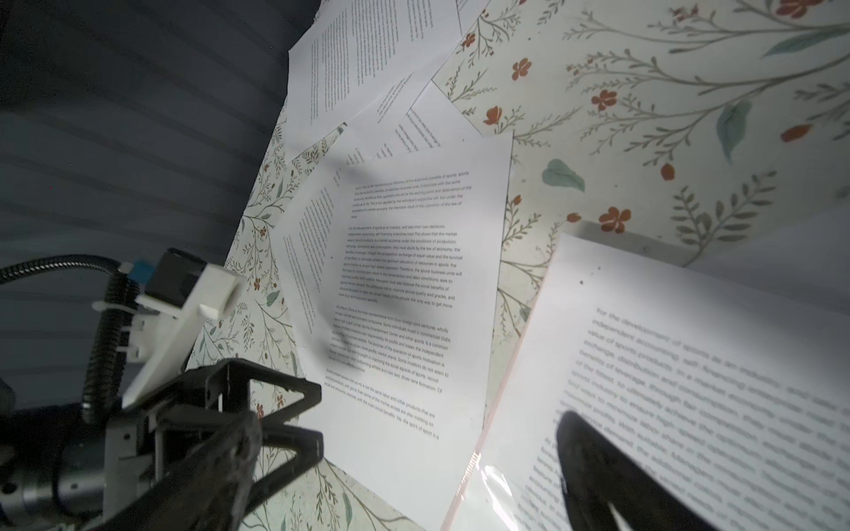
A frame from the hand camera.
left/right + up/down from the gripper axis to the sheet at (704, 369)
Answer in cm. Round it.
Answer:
The in-plane displacement from the gripper axis to the sheet at (704, 369) amounts to 15cm to the right and 3cm down.
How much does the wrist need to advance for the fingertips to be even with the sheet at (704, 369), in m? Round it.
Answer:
The fingertips would draw level with the sheet at (704, 369) after a forward move of 0.05m.
